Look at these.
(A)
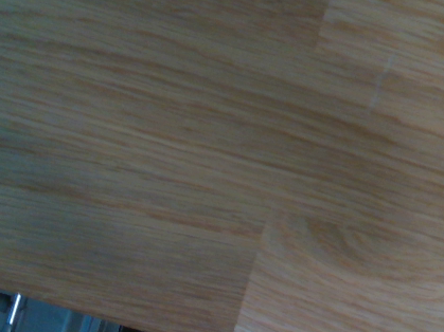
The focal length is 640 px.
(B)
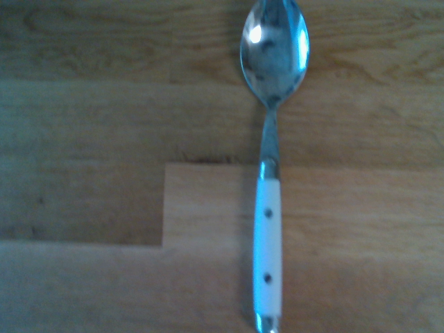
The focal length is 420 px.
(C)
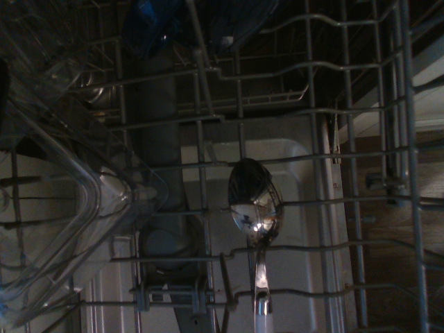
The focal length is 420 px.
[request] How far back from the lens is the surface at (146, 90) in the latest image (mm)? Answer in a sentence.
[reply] I'd say 282 millimeters.
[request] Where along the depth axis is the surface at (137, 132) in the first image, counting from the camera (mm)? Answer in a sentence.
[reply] I'd say 219 millimeters.
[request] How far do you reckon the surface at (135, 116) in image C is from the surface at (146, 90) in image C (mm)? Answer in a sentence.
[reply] It comes to 19 millimeters.
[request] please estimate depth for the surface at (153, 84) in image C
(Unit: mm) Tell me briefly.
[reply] 281 millimeters, roughly.
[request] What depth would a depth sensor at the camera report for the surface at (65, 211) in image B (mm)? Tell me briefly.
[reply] 269 millimeters or so.
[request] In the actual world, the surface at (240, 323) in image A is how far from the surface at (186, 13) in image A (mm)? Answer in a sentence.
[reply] That's roughly 107 millimeters.
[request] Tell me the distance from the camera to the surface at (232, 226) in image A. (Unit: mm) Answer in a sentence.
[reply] I'd estimate 219 millimeters.
